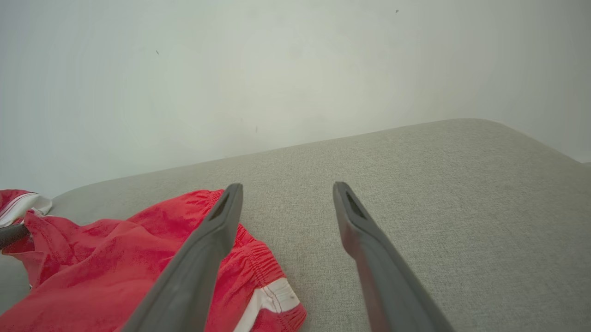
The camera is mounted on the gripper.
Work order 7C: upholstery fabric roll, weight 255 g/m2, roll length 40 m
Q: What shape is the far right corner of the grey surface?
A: It's rounded, curving smoothly rather than coming to a sharp point.
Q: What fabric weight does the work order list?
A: 255 g/m2
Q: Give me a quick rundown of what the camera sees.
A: Two dark gripper fingers reach in from the bottom over a grey textured surface with a rounded far corner. Bunched red fabric with white trim lies on the left, and part of something dark pokes in at the left edge beside it. A plain pale wall fills the background.
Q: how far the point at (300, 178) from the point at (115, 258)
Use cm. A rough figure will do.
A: 24
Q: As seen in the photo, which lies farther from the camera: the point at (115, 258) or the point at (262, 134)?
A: point at (262, 134)
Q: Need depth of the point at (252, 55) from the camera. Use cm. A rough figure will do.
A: 54
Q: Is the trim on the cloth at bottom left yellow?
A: No, the trim is white.
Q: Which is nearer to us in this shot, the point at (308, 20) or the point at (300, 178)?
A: point at (300, 178)
